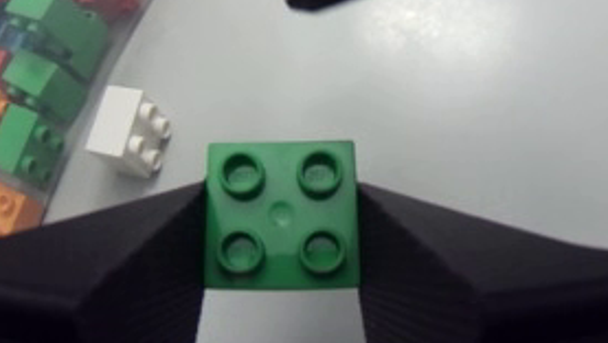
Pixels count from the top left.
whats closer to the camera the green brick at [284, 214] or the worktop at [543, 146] the green brick
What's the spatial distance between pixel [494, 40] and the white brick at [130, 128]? 174 millimeters
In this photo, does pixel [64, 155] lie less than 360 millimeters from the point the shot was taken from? yes
